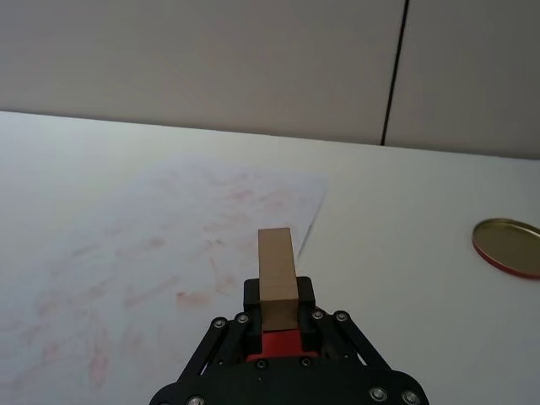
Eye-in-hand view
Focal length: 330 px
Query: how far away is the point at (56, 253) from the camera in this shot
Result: 0.292 metres
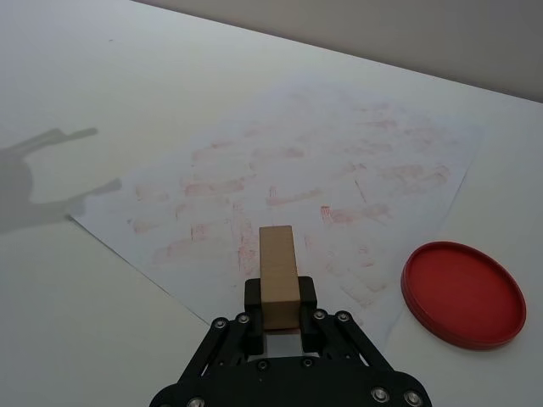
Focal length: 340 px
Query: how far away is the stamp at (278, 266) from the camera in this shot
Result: 0.169 metres
